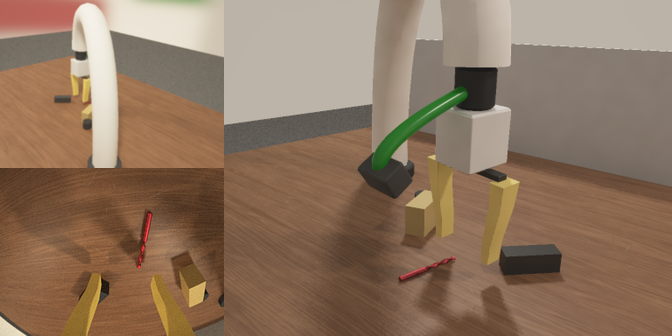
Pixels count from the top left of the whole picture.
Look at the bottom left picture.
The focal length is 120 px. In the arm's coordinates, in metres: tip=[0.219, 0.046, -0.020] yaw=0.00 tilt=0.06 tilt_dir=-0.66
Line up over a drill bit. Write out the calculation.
Drill bit: pixel (144, 237)
Spot straight below the gripper: (125, 266)
Error right in the picture ≈ 0.019 m
Error up in the picture ≈ 0.048 m
Picture right, in the arm's axes = (cos(yaw), sin(yaw)) = (cos(0.00), sin(0.00)) = (1.000, 0.000)
Picture up, in the arm's axes = (-sin(yaw), cos(yaw)) = (0.000, 1.000)
Move = error right × picture right + error up × picture up = 0.019 × (1.000, 0.000) + 0.048 × (0.000, 1.000) = (0.019, 0.048) m
New position = tip + move = (0.219, 0.046) + (0.019, 0.048) = (0.238, 0.094) m
Length of the move = √(0.019² + 0.048²) = 0.052 m
Lined up already (within 0.02 m)? 0.052 ≥ 0.02, so no
